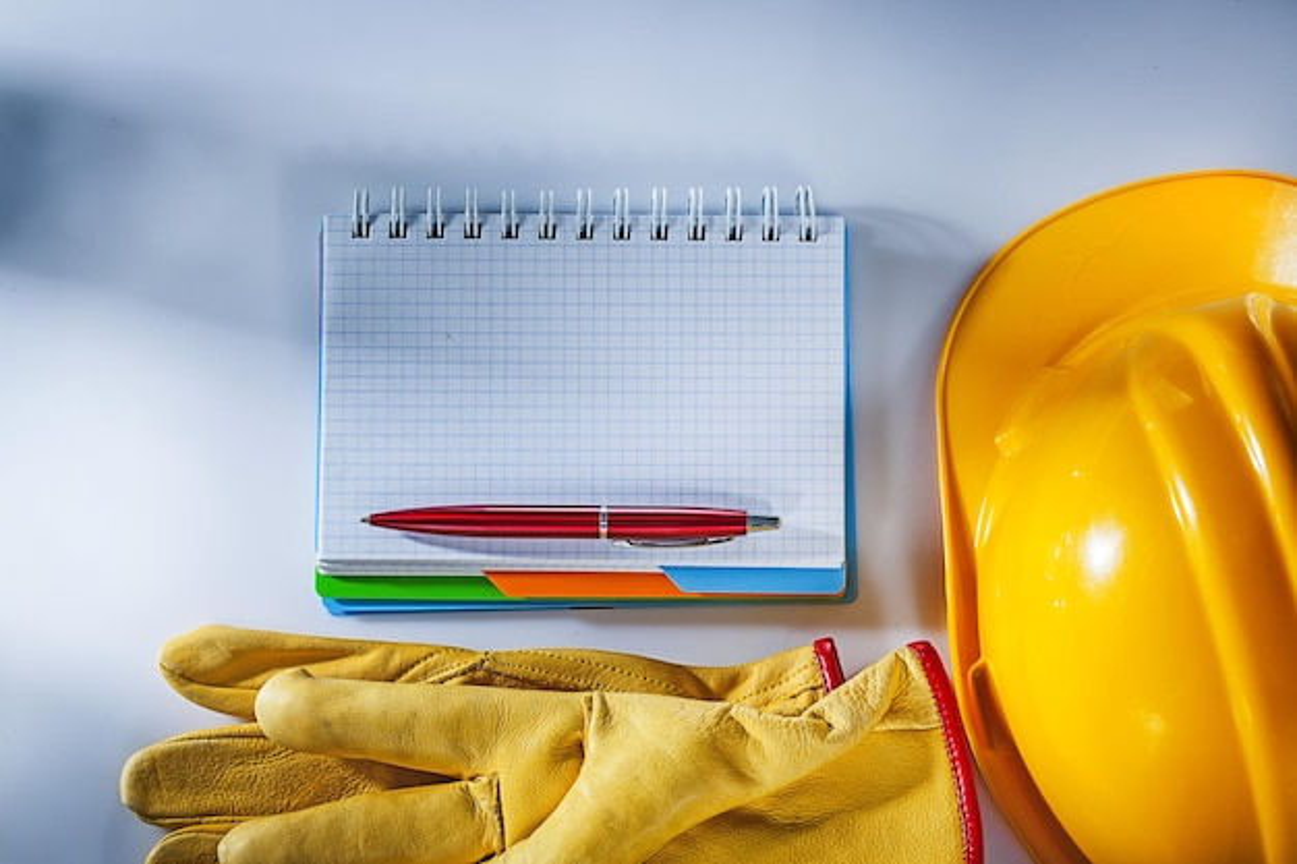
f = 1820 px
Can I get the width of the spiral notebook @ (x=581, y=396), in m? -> About 0.180m, judging by the image.
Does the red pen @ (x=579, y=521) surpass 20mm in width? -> no
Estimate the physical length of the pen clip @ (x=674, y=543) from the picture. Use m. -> That's around 0.040m.
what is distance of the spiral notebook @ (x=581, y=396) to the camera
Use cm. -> I'd say 62.2cm.
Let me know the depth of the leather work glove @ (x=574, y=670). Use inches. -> Depth: 23.8in.
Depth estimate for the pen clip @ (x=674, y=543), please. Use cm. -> Estimated at 61.7cm.
